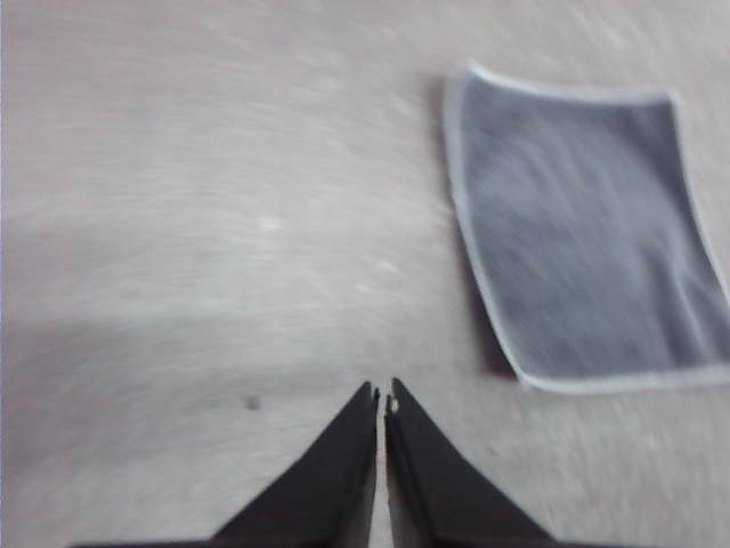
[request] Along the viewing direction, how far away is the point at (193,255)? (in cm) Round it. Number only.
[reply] 29
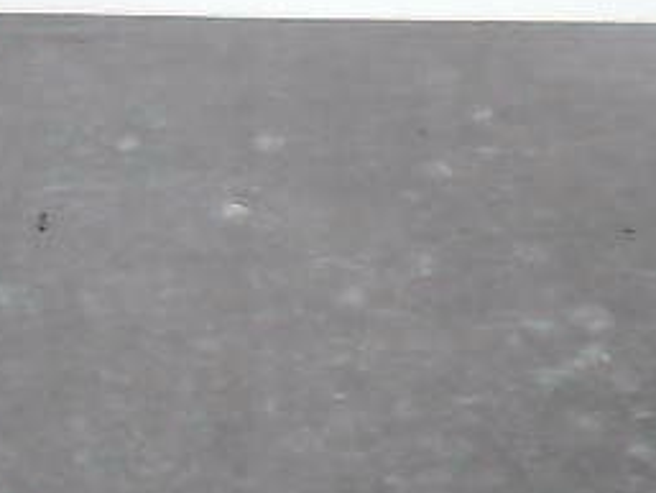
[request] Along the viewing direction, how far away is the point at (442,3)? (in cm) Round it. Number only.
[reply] 73
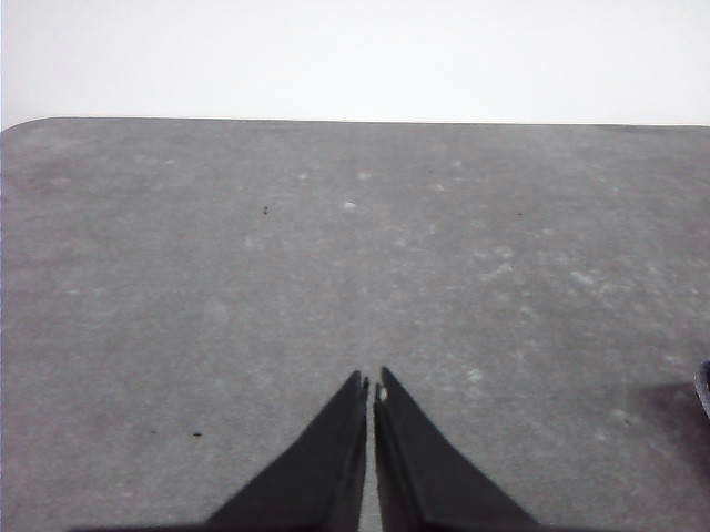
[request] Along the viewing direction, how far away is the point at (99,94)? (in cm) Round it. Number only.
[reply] 66
